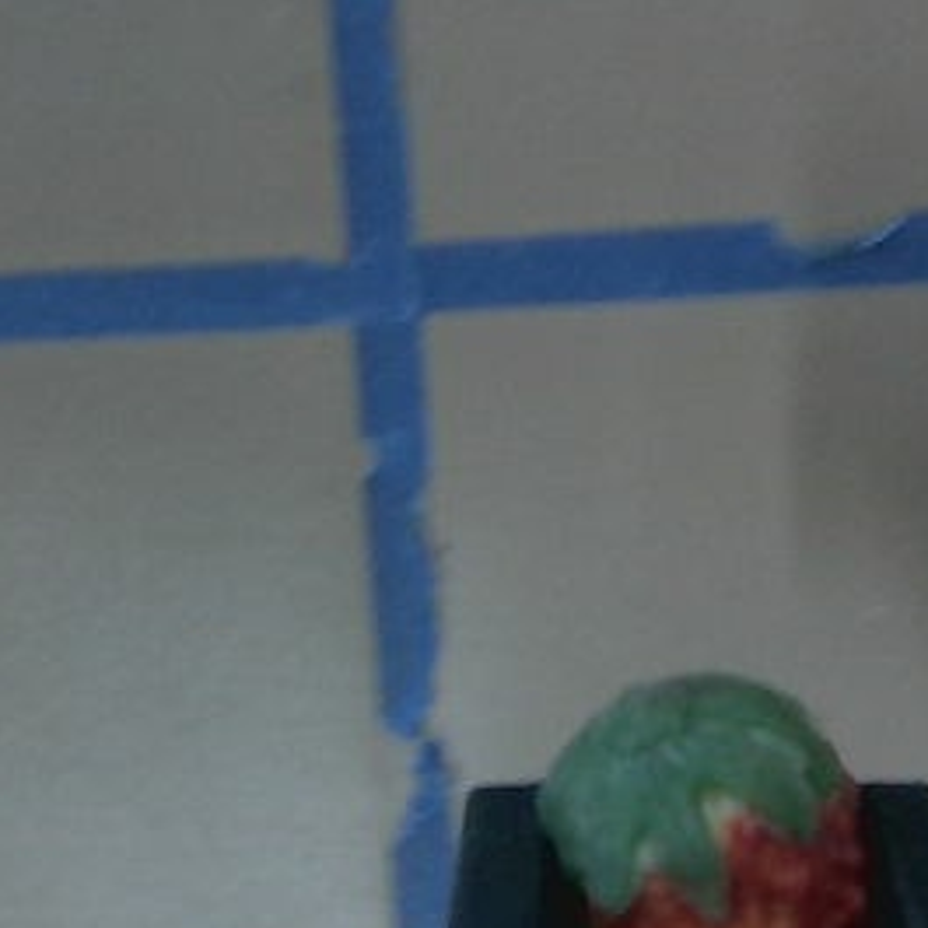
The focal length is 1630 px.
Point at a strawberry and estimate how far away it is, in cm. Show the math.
Pixel: (702, 814)
Endpoints: (578, 889), (859, 853)
Apparent size = √((859 − 578)² + (889 − 853)²) = 283 px
Actual size ≈ 2.4 cm
Depth = focal length × actual size / apparent size = 1630 × 2.4 / 283 = 13.8 cm
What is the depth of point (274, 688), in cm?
22.1
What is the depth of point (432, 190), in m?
0.217
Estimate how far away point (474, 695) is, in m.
0.218
